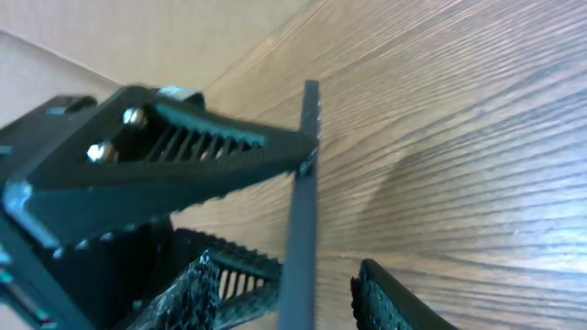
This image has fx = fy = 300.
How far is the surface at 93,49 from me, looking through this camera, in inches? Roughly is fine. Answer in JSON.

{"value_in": 26}

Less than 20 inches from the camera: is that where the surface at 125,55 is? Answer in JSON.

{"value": false}

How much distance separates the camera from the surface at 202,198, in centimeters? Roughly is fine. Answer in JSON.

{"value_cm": 9}

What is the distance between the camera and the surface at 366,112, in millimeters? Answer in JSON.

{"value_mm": 305}

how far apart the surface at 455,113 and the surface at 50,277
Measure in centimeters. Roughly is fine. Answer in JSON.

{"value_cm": 26}

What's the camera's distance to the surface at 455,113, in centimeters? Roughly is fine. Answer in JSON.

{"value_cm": 23}

